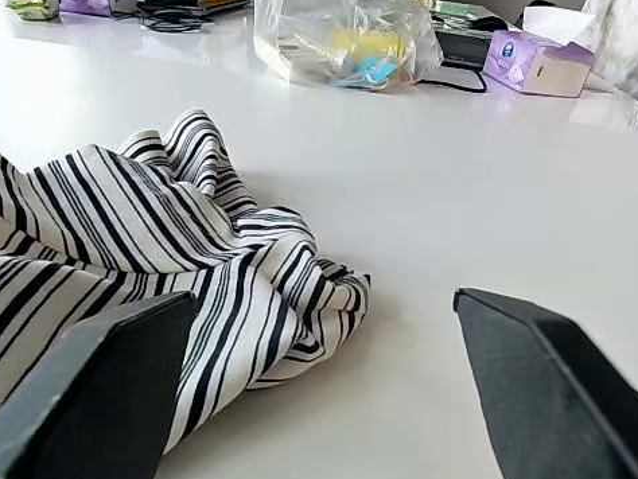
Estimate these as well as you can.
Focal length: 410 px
**Question:** Identify whichever of the spot at pixel (166, 23) and the spot at pixel (333, 81) lies farther from the camera.
**Answer:** the spot at pixel (166, 23)

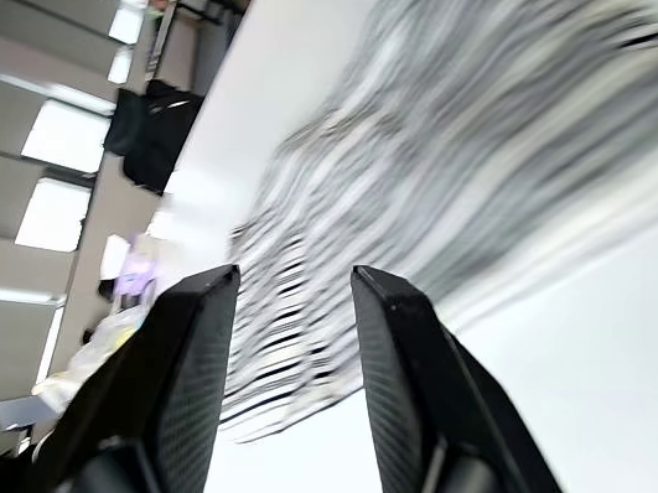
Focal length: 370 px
**Question:** Identify whichever of the spot at pixel (496, 223) and the spot at pixel (295, 373) lies farther from the camera.
**Answer:** the spot at pixel (295, 373)

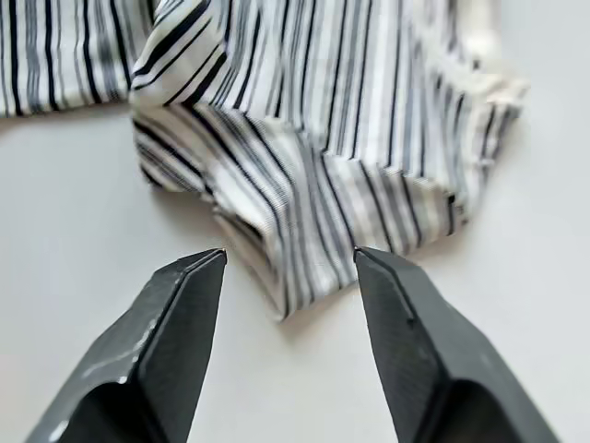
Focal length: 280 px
**Question:** Identify whichever of the spot at pixel (34, 77) and the spot at pixel (193, 379) lies farther from the camera.
**Answer:** the spot at pixel (34, 77)

